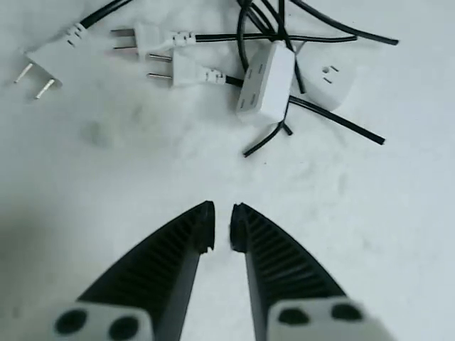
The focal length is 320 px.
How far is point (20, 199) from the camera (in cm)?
18.1
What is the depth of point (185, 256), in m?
0.10
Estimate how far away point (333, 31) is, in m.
0.27
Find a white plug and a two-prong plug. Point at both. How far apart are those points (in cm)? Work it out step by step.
White plug: at (266, 89), depth ≈ 19.5 cm
Two-prong plug: at (188, 72), depth ≈ 22.1 cm
Gap in the image plane ≈ 5.2 cm
Depth gap = 22.1 - 19.5 = 2.6 cm
Distance = √(gap in the image plane² + depth gap²) = √(5.2² + 2.6²) = 5.8 cm
